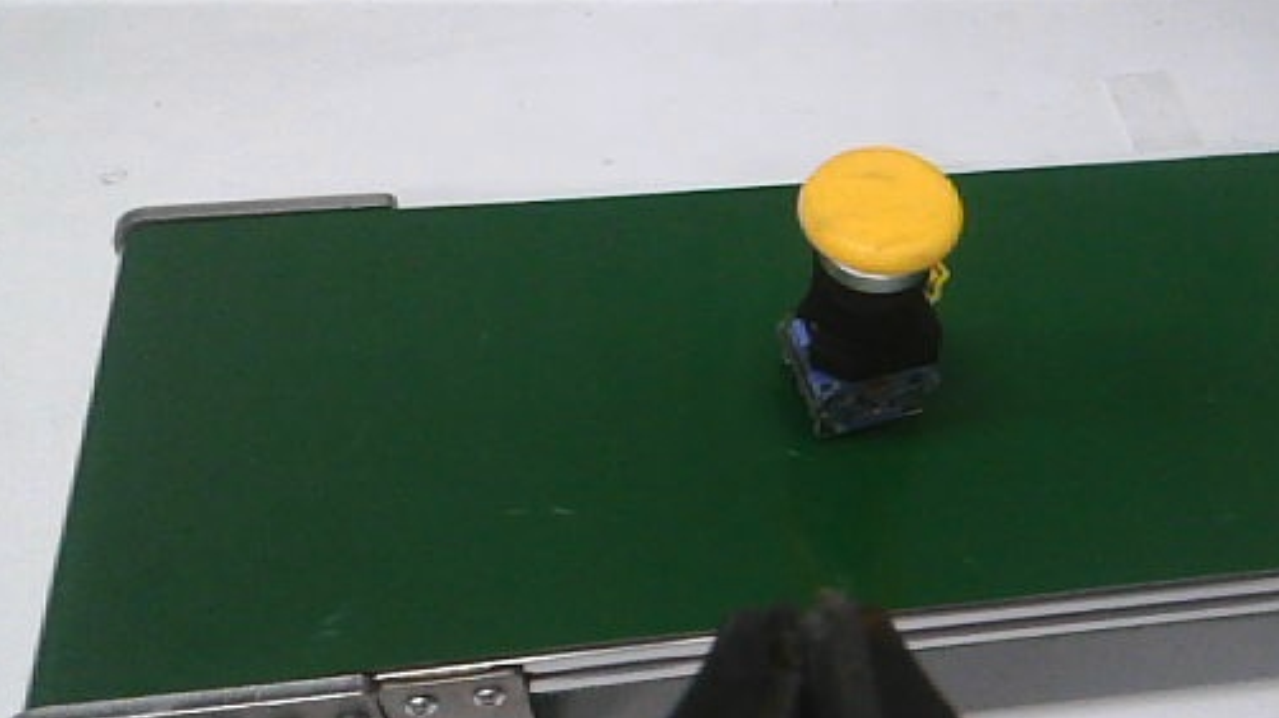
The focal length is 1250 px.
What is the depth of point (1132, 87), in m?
0.534
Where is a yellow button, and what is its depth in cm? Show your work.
Pixel: (882, 212)
Edges: (798, 212), (961, 212)
Span in the image = 961 − 798 = 163 px
Physical span ≈ 3.7 cm
Distance = focal length × physical span ÷ span in the image = 1250 × 3.7 ÷ 163 = 28.4 cm
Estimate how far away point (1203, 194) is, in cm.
39.9
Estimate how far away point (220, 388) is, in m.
0.333
